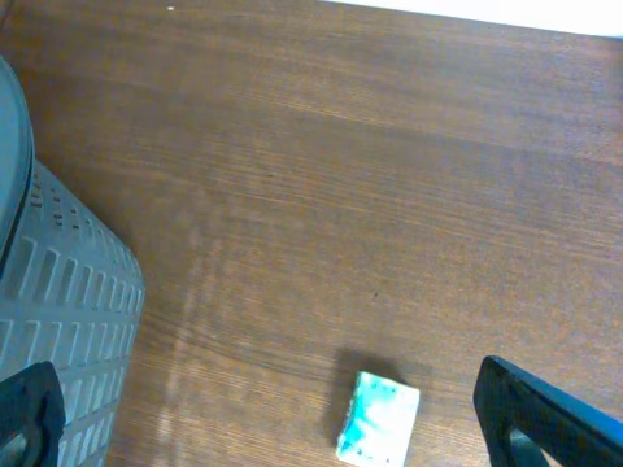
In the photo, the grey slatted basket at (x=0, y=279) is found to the left of the gripper.
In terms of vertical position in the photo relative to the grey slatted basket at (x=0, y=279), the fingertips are further down.
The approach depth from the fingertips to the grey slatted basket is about 59mm.
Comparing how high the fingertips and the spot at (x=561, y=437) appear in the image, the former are higher.
